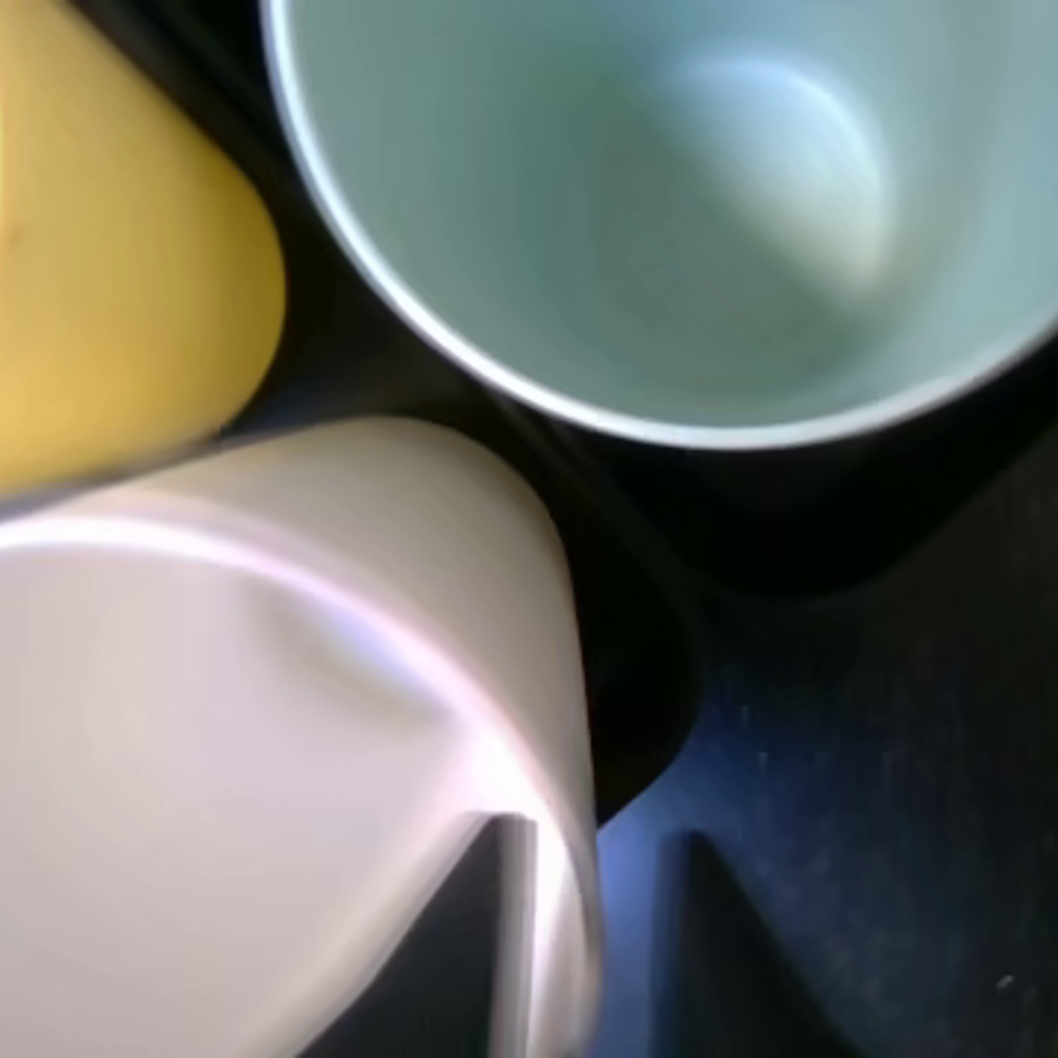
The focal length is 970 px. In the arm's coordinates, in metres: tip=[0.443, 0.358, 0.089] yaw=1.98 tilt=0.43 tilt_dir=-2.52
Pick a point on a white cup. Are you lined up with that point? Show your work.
White cup: pixel (98, 768)
Where the gripper would land: (594, 833)
Gap right in the image ≈ -0.059 m
Gap up in the image ≈ 0.002 m
Image right, in the arm's axes = (cos(yaw), sin(yaw)) = (cos(1.98), sin(1.98)) = (-0.398, 0.917)
Image up, in the arm's axes = (-sin(yaw), cos(yaw)) = (-0.917, -0.398)
Move = gap right × image right + gap up × image up = -0.059 × (-0.398, 0.917) + 0.002 × (-0.917, -0.398) = (0.022, -0.055) m
Target = tip + move = (0.443, 0.358) + (0.022, -0.055) = (0.465, 0.303) m
Length of the move = √(0.022² + (-0.055)²) = 0.059 m
Lined up (within 0.02 m)? 0.059 ≥ 0.02, so no
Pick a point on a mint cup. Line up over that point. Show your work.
Mint cup: pixel (745, 204)
Where the gripper would land: (594, 833)
Gap right in the image ≈ 0.016 m
Gap up in the image ≈ 0.082 m
Image right, in the arm's axes = (cos(yaw), sin(yaw)) = (cos(1.98), sin(1.98)) = (-0.398, 0.917)
Image up, in the arm's axes = (-sin(yaw), cos(yaw)) = (-0.917, -0.398)
Move = gap right × image right + gap up × image up = 0.016 × (-0.398, 0.917) + 0.082 × (-0.917, -0.398) = (-0.082, -0.018) m
Target = tip + move = (0.443, 0.358) + (-0.082, -0.018) = (0.361, 0.340) m
Length of the move = √((-0.082)² + (-0.018)²) = 0.084 m
Lined up before moving (within 0.02 m)? 0.084 ≥ 0.02, so no
